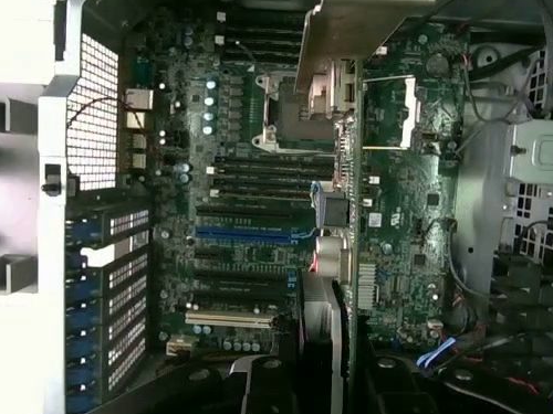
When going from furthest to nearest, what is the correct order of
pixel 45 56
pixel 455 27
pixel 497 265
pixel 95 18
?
pixel 45 56
pixel 455 27
pixel 497 265
pixel 95 18

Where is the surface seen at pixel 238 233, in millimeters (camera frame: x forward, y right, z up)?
(411, -35, -25)

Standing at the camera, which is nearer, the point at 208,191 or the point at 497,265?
the point at 497,265

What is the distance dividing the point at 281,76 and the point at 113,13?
5.87 inches

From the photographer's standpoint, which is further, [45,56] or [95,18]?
[45,56]

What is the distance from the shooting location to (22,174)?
43.6 cm

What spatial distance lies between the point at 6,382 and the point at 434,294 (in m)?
0.444

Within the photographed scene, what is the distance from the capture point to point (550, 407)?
0.279ft

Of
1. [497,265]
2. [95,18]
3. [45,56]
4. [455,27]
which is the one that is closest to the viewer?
[95,18]

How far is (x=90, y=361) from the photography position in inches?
12.56

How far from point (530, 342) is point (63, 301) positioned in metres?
0.345

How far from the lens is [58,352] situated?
276mm

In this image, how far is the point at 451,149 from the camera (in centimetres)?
40.0

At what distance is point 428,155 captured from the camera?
15.76 inches

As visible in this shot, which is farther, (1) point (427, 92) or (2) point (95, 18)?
(1) point (427, 92)

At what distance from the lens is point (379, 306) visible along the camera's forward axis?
1.362 ft

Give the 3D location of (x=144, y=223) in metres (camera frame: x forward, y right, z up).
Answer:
(0.397, -0.118, -0.015)

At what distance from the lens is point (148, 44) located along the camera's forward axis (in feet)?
1.322

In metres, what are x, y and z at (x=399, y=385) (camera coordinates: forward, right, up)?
(0.098, 0.028, -0.041)

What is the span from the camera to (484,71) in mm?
402

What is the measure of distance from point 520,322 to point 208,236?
278 mm

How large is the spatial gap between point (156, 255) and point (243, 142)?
0.448 feet

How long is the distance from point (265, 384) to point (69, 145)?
0.850 ft
